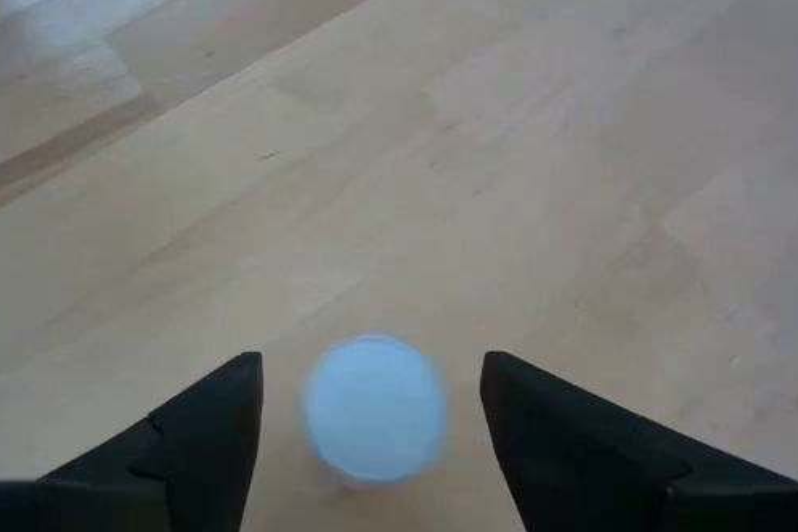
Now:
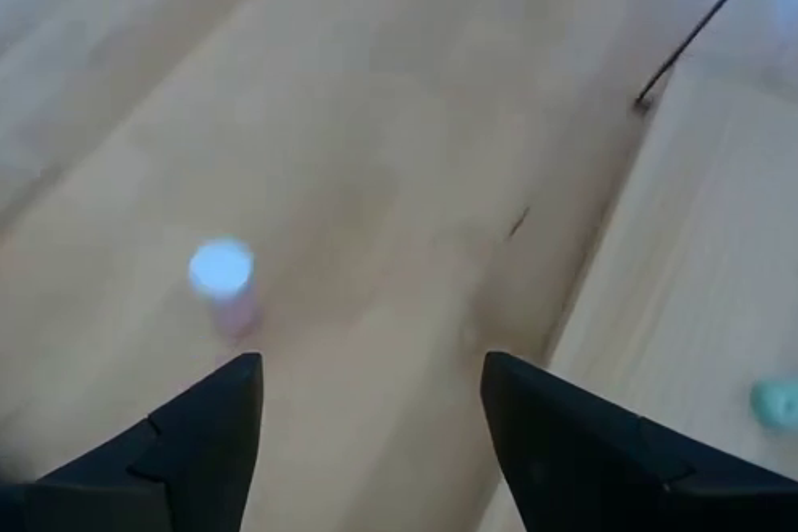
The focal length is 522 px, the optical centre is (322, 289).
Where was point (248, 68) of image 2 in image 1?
[482, 28]
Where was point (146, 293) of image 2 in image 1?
[211, 354]
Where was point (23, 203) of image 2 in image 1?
[78, 143]
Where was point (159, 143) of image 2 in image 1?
[311, 108]
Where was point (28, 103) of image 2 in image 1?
[141, 0]
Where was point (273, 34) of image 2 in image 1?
out of view
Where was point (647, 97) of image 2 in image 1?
out of view
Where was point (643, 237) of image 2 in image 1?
out of view
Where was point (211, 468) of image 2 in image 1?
on the gripper
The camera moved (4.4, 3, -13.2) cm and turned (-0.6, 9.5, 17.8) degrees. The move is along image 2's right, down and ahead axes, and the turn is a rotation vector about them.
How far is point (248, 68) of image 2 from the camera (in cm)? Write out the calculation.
Match in image 1: (482, 28)
Lens distortion: small
With the camera's turn undone = (482, 28) rotated by (0.6, -9.5, -17.8) degrees = (308, 5)
Disparity in y = 5 - 68 = -63 px
Pixels from centre = 5 - 289 = -284 px
Depth = (focal length * move down - pixels from centre * move ahead) / disparity = (522 * 3 - (-284) * (-13.2)) / (-63) = (1566 - 3748.8) / (-63) = -2182.8 / (-63) = 34.6 cm
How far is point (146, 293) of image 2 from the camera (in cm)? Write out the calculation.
Match in image 1: (211, 354)
Lens distortion: small
With the camera's turn undone = (211, 354) rotated by (0.6, -9.5, -17.8) degrees = (144, 397)
Disparity in y = 397 - 293 = 104 px
Pixels from centre = 397 - 289 = 108 px
Depth = (focal length * move down - pixels from centre * move ahead) / disparity = (522 * 3 - 108 * (-13.2)) / 104 = (1566 - (-1425.6)) / 104 = 2991.6 / 104 = 28.8 cm
